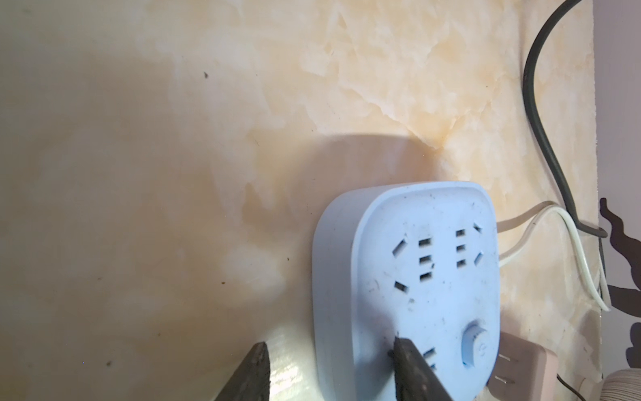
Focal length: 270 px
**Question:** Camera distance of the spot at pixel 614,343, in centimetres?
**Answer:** 38.4cm

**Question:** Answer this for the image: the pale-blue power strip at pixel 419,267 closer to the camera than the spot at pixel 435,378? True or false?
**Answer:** false

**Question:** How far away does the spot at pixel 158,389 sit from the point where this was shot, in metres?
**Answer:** 0.085m

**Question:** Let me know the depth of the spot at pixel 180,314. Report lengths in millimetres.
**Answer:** 88mm

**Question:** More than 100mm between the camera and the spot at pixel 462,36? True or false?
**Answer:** true

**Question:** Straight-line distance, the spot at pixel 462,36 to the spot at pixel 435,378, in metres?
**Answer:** 0.188m

